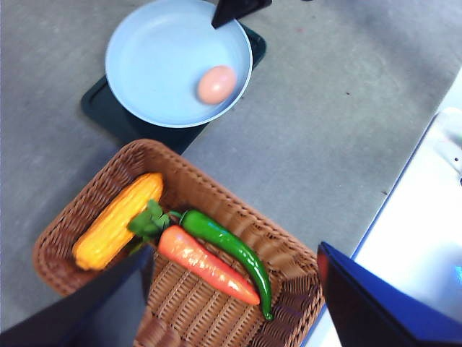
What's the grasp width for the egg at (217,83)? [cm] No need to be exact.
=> approx. 7 centimetres
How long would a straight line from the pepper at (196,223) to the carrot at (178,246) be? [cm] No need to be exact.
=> approx. 3 centimetres
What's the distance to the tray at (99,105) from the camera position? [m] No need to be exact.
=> approx. 0.48 metres
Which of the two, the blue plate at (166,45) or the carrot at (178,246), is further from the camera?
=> the blue plate
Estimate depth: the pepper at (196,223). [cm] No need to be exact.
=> approx. 40 centimetres
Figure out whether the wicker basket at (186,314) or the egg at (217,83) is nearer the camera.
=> the wicker basket
